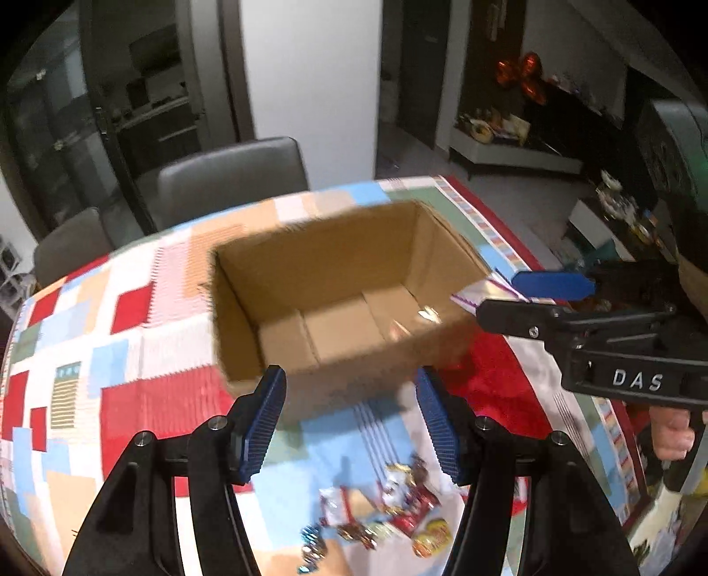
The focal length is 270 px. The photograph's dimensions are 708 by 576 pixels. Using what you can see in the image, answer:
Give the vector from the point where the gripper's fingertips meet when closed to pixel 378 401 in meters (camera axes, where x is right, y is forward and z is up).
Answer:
(0.032, 0.171, -0.081)

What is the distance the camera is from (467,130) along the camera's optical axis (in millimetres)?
1812

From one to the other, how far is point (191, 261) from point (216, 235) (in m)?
0.075

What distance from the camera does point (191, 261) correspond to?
17.29 inches

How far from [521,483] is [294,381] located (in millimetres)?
293

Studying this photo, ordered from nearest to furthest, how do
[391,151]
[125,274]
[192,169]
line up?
[125,274] < [192,169] < [391,151]

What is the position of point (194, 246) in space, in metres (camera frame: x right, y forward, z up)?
(-0.306, 0.464, 0.107)

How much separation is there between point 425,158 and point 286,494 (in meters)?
2.687

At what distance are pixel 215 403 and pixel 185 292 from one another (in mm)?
208

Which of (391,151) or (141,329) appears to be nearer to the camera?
(141,329)

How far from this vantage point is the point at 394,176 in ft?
5.362

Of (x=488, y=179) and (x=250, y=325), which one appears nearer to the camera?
(x=250, y=325)

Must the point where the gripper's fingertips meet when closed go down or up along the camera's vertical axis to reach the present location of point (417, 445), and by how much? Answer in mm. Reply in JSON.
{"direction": "down", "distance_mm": 127}

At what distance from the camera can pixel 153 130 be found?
6.483 ft

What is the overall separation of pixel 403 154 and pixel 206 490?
8.925 ft

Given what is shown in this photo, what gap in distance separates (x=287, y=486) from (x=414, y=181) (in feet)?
2.117

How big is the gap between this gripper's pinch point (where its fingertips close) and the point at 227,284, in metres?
0.188

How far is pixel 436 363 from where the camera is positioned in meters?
0.269

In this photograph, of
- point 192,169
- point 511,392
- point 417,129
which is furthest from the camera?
point 417,129

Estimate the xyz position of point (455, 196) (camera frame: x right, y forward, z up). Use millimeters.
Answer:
(242, 567, 243)

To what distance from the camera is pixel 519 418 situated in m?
0.279

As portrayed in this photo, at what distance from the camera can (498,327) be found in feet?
0.412

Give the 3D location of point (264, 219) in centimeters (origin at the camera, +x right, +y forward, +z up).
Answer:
(-17.1, 50.5, 16.2)

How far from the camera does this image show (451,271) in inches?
10.89

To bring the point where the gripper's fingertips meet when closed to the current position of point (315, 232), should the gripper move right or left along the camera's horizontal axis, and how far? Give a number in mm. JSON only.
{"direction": "left", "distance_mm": 36}

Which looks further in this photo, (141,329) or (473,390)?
(141,329)

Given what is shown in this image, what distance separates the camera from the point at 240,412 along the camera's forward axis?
78 millimetres
